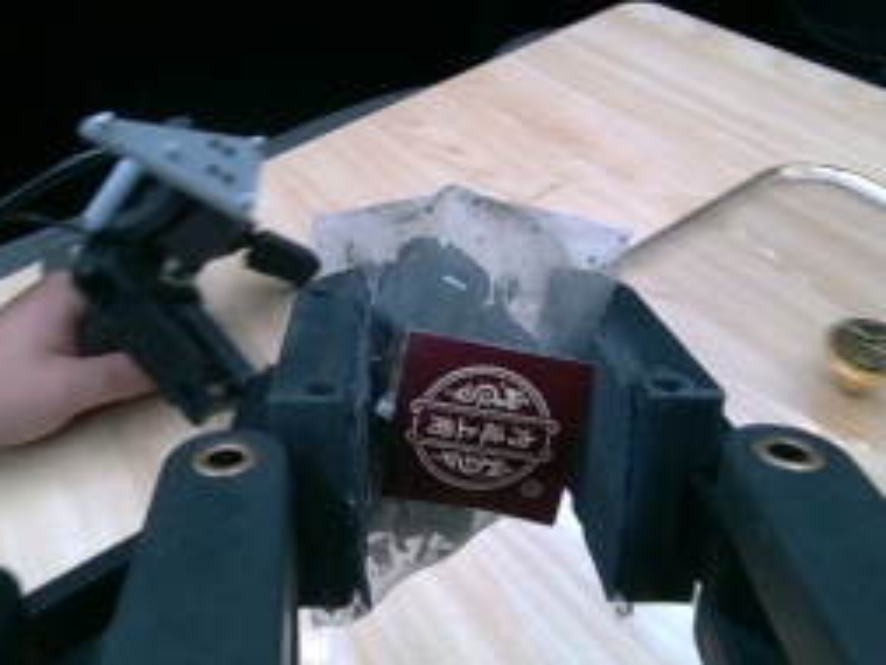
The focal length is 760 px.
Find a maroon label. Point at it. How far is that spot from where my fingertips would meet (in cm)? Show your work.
Where the fingertips would meet: pixel (454, 320), depth ~ 11.2 cm
Maroon label: pixel (492, 404), depth ~ 8.7 cm
Ahead = object depth - fingertip depth = 8.7 - 11.2 = -2.5 cm
Right of the fingertips ~ 0.2 cm
Down from the fingertips ~ 0.8 cm
Straight-line distance = sqrt(ahead**2 + right**2 + down**2) = sqrt((-2.5)**2 + 0.2**2 + 0.8**2) = 2.6 cm
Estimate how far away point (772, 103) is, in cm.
50.2
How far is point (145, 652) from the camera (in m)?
0.05
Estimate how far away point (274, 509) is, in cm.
6.2
